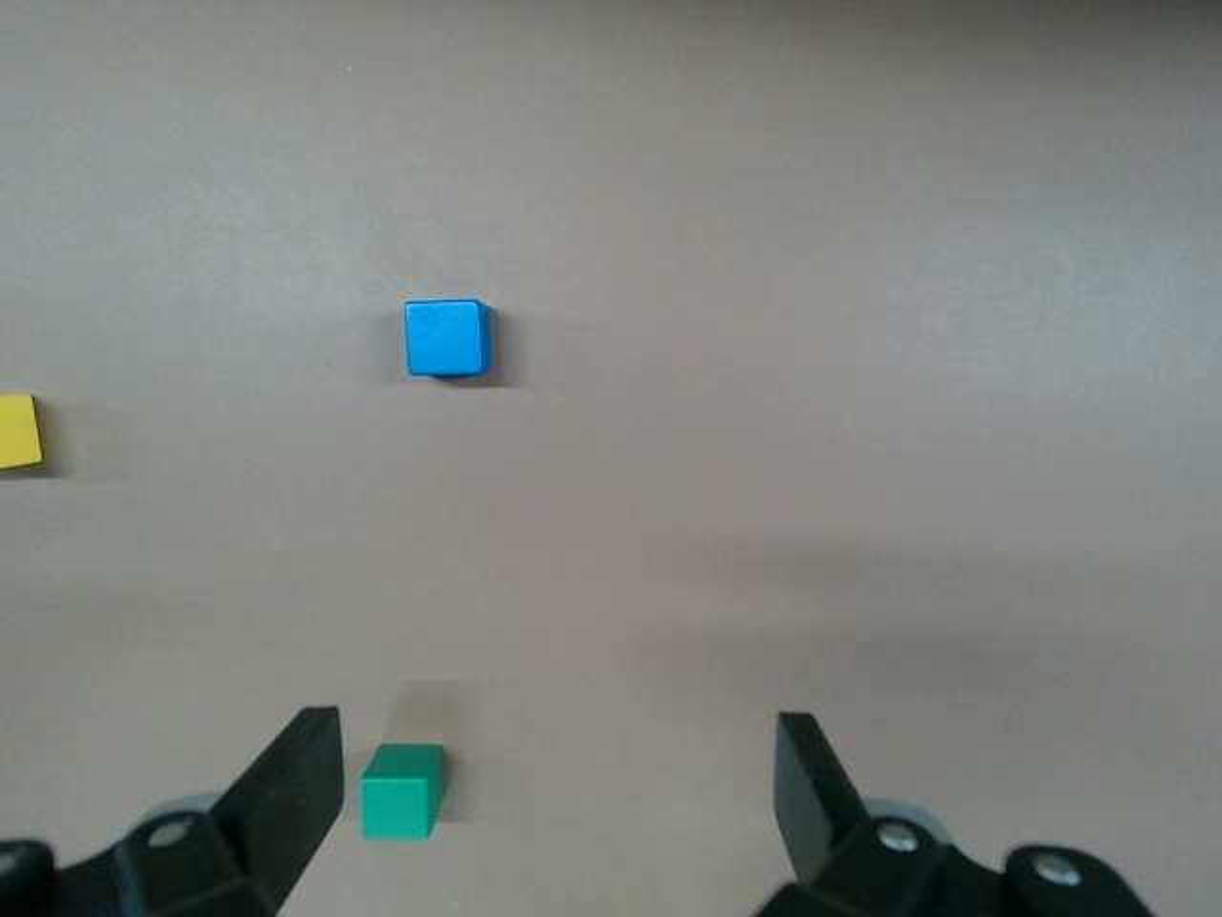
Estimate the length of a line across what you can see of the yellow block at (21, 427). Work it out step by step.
Real size ≈ 5.1 cm
Edges: (21, 394), (21, 465)
Apparent size = 465 − 394 = 71 px
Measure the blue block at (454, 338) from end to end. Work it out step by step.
Real size ≈ 5.6 cm
Edges: (405, 338), (491, 338)
Apparent size = 491 − 405 = 86 px
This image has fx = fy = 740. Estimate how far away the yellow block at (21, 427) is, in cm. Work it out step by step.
Depth = focal length × real size / apparent size = 740 × 5.1 / 71 = 53.2 cm
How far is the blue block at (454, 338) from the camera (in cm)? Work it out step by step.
Depth = focal length × real size / apparent size = 740 × 5.6 / 86 = 48.2 cm
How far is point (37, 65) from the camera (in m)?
0.509
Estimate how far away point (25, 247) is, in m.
0.523
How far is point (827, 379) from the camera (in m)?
0.551
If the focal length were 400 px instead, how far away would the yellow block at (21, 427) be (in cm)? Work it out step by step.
Depth = focal length × real size / apparent size = 400 × 5.1 / 71 = 28.7 cm
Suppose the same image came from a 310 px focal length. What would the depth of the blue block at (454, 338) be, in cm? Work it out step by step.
Depth = focal length × real size / apparent size = 310 × 5.6 / 86 = 20.2 cm
